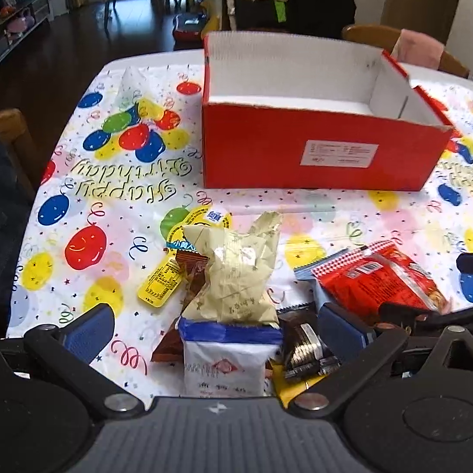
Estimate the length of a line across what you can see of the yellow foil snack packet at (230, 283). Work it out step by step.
True size: about 5.8 cm
Edges: (230, 323), (231, 230)
Size in the image = sqrt((231 - 230)^2 + (323 - 230)^2) = 93 px
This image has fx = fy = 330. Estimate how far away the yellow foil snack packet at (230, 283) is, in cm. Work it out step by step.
Depth = focal length * true size / size in the image = 330 * 5.8 / 93 = 20.6 cm
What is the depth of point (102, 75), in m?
0.540
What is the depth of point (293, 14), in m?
1.631
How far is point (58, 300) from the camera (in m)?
0.273
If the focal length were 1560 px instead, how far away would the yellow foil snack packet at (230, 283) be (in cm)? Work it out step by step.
Depth = focal length * true size / size in the image = 1560 * 5.8 / 93 = 97.3 cm
